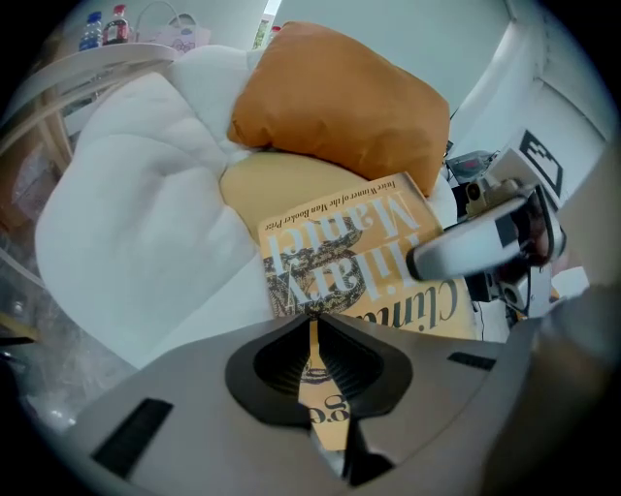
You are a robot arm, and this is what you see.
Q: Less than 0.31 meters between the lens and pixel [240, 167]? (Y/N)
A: Y
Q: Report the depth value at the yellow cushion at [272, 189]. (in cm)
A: The camera is 20.0 centimeters from the yellow cushion at [272, 189].
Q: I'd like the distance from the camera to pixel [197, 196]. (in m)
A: The camera is 0.121 meters from pixel [197, 196].
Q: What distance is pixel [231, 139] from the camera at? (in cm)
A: Maybe 23.6 centimeters.
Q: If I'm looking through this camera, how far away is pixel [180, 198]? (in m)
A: Approximately 0.104 meters.
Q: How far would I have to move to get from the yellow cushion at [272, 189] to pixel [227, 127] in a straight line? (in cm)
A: approx 19.1 centimeters
